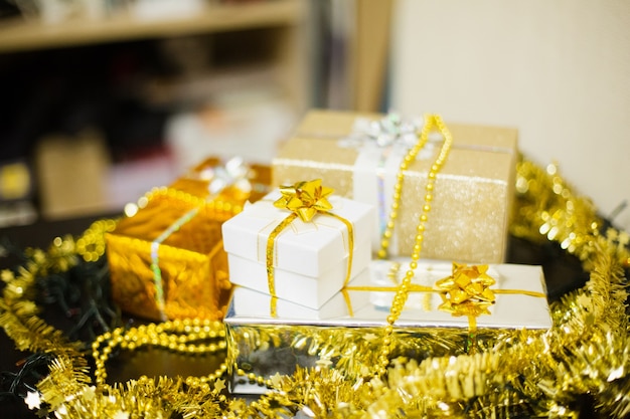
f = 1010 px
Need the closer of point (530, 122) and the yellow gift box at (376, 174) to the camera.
yellow gift box at (376, 174)

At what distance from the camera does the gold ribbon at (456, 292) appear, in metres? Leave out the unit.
0.653

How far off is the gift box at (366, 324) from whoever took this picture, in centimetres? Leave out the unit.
63.4

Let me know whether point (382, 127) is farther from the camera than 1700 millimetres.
no

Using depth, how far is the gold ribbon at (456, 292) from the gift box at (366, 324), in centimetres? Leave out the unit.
6.5

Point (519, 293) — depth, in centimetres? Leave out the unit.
66.1

